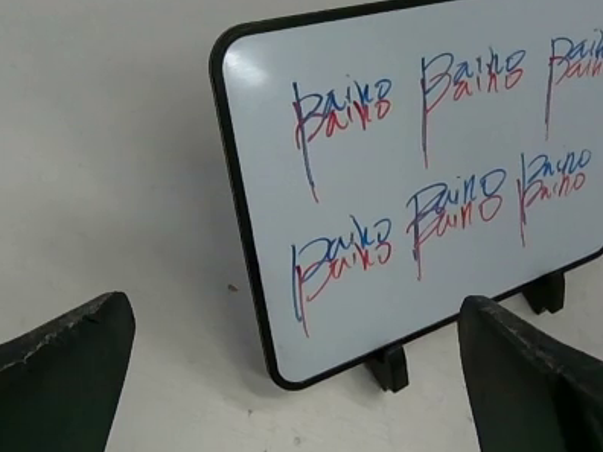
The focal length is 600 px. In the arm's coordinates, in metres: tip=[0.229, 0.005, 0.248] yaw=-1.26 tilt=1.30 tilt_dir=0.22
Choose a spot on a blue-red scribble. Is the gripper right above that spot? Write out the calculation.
Blue-red scribble: at (442, 207)
Where the gripper would land: (180, 413)
Error right in the image: about 0.140 m
Error up in the image: about 0.122 m
Image right, in the arm's axes = (cos(yaw), sin(yaw)) = (cos(-1.26), sin(-1.26)) = (0.306, -0.952)
Image up, in the arm's axes = (-sin(yaw), cos(yaw)) = (0.952, 0.306)
Move = error right * image right + error up * image up = 0.140 * (0.306, -0.952) + 0.122 * (0.952, 0.306) = (0.159, -0.096) m
New position = tip + move = (0.229, 0.005) + (0.159, -0.096) = (0.388, -0.091) m
Distance to move = sqrt(0.159^2 + (-0.096)^2) = 0.186 m
Lined up (within 0.02 m)? 0.186 >= 0.02, so no
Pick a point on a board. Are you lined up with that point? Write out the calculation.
Board: at (422, 143)
Where the gripper would land: (180, 413)
Error right in the image: about 0.113 m
Error up in the image: about 0.147 m
Image right, in the arm's axes = (cos(yaw), sin(yaw)) = (cos(-1.26), sin(-1.26)) = (0.306, -0.952)
Image up, in the arm's axes = (-sin(yaw), cos(yaw)) = (0.952, 0.306)
Move = error right * image right + error up * image up = 0.113 * (0.306, -0.952) + 0.147 * (0.952, 0.306) = (0.175, -0.063) m
New position = tip + move = (0.229, 0.005) + (0.175, -0.063) = (0.404, -0.058) m
Distance to move = sqrt(0.175^2 + (-0.063)^2) = 0.186 m
Lined up (within 0.02 m)? 0.186 >= 0.02, so no
